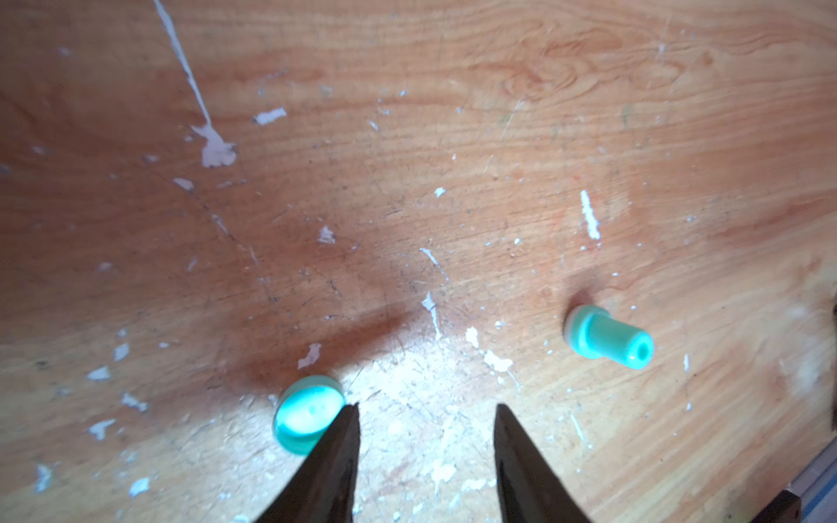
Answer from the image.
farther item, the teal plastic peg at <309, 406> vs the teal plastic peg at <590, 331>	The teal plastic peg at <590, 331>
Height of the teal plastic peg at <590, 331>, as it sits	3.5 cm
